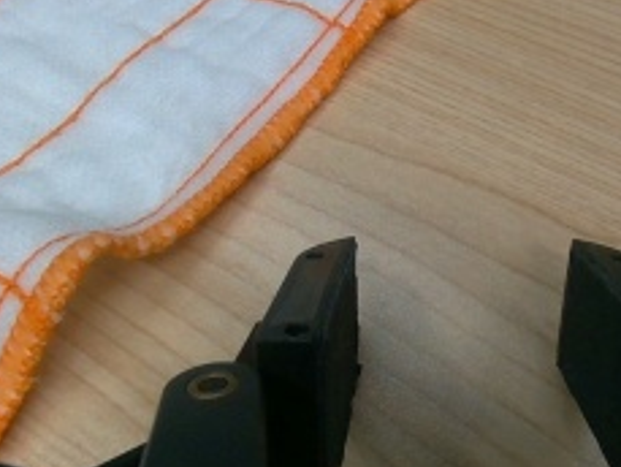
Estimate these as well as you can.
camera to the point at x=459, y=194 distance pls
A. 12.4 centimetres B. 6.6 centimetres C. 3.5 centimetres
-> A. 12.4 centimetres
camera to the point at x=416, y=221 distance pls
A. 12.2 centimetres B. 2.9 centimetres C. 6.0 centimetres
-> A. 12.2 centimetres
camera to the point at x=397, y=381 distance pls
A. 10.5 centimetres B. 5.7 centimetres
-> A. 10.5 centimetres
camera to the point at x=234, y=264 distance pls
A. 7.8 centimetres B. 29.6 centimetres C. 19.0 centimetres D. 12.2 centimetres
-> D. 12.2 centimetres
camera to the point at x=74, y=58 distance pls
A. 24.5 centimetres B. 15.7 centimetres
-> B. 15.7 centimetres
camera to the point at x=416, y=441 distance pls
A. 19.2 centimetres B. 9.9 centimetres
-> B. 9.9 centimetres
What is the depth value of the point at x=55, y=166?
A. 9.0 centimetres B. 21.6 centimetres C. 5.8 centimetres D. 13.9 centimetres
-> D. 13.9 centimetres
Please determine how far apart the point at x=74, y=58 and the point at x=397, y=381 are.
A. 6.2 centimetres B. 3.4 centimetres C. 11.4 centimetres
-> C. 11.4 centimetres
